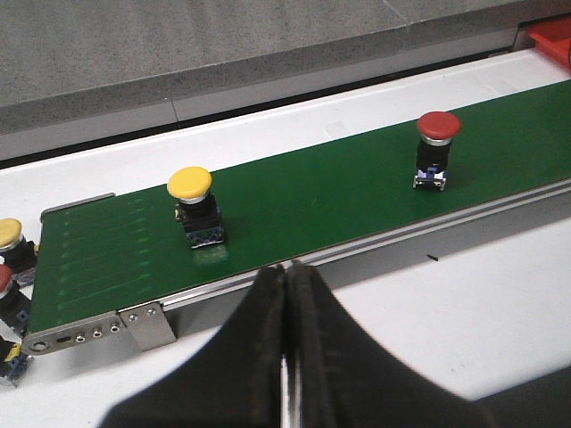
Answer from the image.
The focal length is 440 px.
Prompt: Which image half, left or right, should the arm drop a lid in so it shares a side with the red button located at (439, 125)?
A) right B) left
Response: A

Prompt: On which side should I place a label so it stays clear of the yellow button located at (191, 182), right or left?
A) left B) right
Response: B

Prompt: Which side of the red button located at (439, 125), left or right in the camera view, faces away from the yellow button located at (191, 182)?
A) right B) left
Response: A

